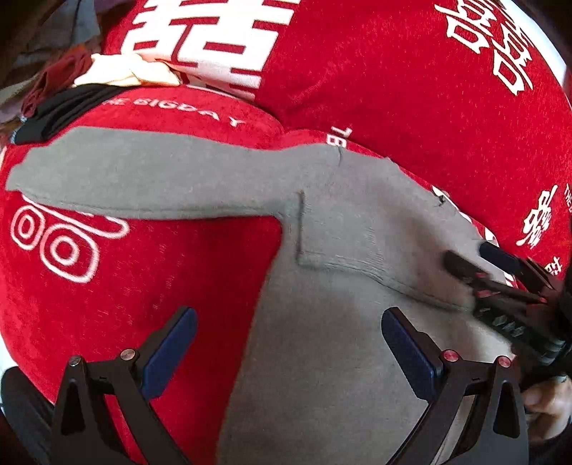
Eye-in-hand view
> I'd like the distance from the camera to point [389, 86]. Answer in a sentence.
It's roughly 26.1 cm from the lens.
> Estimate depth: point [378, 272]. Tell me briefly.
Roughly 18.0 cm from the viewpoint.
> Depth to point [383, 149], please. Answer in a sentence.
It's roughly 34.9 cm from the lens.
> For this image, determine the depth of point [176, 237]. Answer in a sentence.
That's 17.4 cm.
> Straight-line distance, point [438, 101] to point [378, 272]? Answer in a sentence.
The distance is about 32.3 cm.
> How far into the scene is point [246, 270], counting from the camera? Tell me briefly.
Somewhere near 17.5 cm.
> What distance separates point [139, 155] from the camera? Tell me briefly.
Estimated at 18.8 cm.
